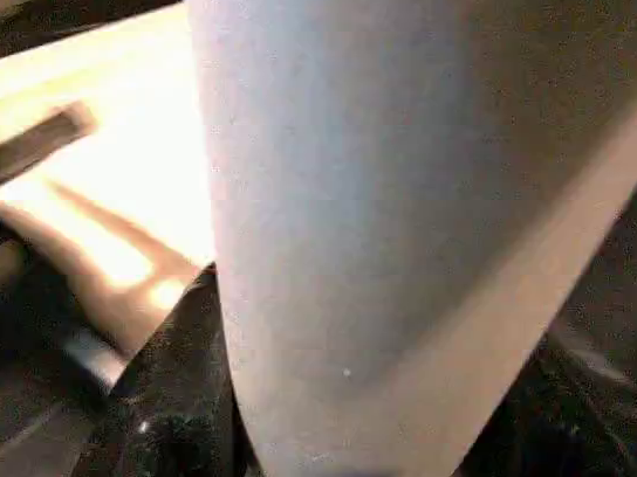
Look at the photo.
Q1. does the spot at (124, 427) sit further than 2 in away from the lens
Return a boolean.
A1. True

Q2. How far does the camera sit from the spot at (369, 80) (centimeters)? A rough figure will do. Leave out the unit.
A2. 4

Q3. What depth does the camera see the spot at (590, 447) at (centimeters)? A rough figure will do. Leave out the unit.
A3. 6

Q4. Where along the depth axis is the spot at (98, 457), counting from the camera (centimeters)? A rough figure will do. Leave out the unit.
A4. 6

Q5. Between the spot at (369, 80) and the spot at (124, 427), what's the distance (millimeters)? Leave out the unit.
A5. 55

